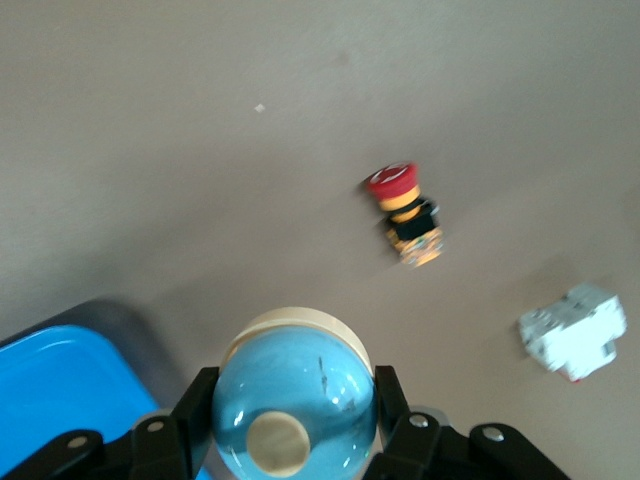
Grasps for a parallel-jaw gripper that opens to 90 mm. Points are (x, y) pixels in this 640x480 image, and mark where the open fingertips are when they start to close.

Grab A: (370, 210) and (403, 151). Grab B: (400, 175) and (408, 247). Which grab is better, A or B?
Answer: A

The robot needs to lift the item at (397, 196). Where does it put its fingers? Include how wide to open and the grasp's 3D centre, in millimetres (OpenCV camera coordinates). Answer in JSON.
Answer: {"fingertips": [[371, 229], [437, 195]], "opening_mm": 61, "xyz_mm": [67, -24, 315]}

